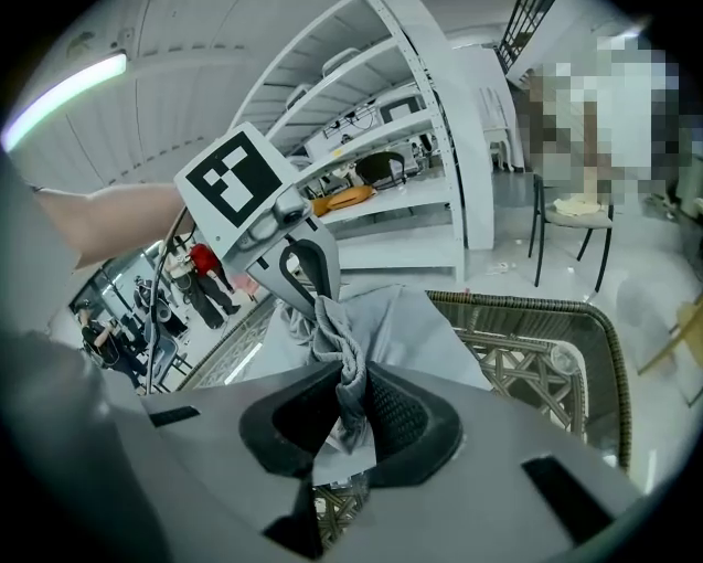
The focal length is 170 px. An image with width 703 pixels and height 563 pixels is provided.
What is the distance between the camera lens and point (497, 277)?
0.914m

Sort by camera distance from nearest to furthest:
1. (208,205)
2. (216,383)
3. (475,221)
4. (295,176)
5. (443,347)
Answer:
(208,205) < (295,176) < (443,347) < (216,383) < (475,221)

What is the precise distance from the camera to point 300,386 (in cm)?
6.8

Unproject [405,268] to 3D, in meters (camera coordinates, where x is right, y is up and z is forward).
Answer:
(0.470, 0.110, 1.404)

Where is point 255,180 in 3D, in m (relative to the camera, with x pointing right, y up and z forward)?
(-0.072, 0.075, 0.103)

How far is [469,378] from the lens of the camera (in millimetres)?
120

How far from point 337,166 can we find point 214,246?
1683 millimetres

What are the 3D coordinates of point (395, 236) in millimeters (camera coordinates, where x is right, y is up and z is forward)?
(434, 441, 1579)

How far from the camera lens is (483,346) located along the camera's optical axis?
0.140 metres

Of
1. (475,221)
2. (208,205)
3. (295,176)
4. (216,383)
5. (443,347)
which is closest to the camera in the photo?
(208,205)

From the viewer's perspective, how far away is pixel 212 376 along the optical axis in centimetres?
23.3

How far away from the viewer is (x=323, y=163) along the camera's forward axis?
0.960 metres

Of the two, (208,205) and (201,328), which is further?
(201,328)

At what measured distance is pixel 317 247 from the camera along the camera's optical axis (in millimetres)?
175

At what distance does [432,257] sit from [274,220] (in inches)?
45.86

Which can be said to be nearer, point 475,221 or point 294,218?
point 294,218

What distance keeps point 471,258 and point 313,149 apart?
264.38 inches

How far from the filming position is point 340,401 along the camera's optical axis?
0.302 feet

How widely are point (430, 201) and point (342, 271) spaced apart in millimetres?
1166

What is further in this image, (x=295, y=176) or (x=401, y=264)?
(x=401, y=264)

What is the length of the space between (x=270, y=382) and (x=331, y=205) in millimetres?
1428

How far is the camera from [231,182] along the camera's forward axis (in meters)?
0.093

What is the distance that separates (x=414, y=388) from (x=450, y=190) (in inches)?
37.99
